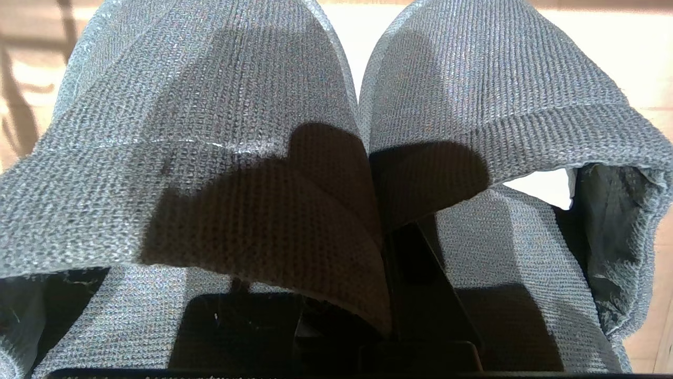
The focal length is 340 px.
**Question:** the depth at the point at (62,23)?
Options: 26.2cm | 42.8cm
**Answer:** 42.8cm

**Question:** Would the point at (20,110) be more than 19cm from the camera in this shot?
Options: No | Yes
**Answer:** Yes

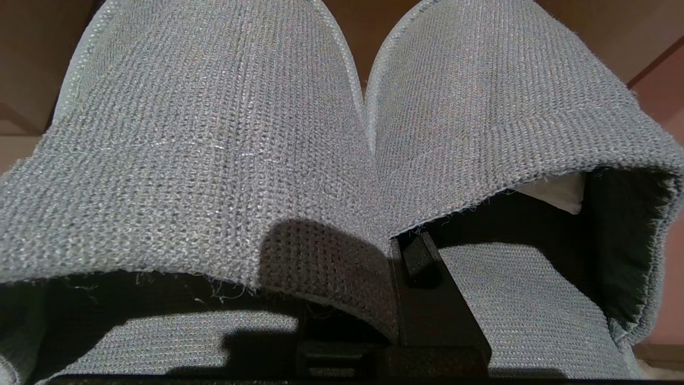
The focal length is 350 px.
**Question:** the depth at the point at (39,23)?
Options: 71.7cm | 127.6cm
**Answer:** 71.7cm

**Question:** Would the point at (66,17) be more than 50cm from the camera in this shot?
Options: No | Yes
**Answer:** Yes

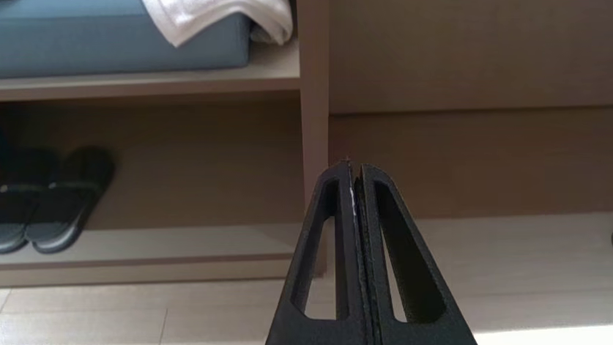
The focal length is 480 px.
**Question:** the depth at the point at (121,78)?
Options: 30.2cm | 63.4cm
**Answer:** 63.4cm

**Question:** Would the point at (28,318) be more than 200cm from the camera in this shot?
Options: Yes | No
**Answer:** No

